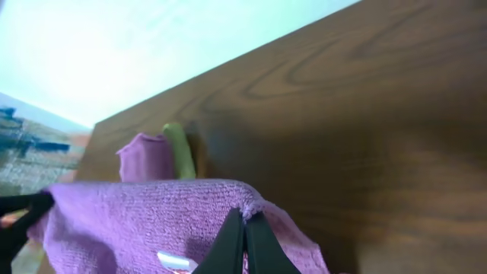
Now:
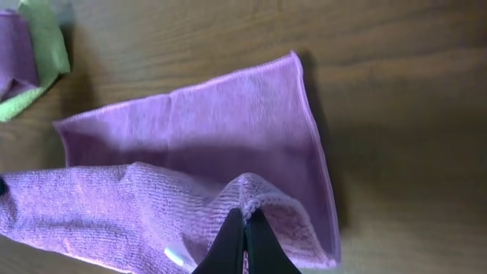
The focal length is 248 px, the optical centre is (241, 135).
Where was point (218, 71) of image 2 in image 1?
[334, 204]
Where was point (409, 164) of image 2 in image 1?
out of view
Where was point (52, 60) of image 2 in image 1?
[183, 170]
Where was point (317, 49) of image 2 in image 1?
[428, 202]
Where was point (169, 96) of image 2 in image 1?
hidden
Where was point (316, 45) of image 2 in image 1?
[426, 197]
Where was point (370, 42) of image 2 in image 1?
[483, 204]
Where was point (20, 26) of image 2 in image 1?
[167, 148]
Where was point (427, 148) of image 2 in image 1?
out of view
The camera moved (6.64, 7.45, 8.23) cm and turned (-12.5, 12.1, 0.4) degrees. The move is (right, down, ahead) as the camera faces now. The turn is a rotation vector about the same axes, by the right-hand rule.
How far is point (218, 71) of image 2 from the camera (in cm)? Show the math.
In image 1: (334, 204)
Lens distortion: small
Without the rotation = (334, 204) rotated by (12.5, -12.1, -0.4) degrees = (276, 146)
Shift in y = 146 − 71 = 75 px
Pixels from centre = 146 − 135 = 11 px
Depth = (focal length × move down − pixels from centre × move ahead) / shift = (248 × 7.45 − 11 × 8.23) / 75 = (1847.6 − 90.53) / 75 = 1757.07 / 75 = 23.4 cm
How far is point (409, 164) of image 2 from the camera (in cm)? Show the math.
In image 1: out of view, so can't triangulate
Estimated depth ≈ 15.1 cm
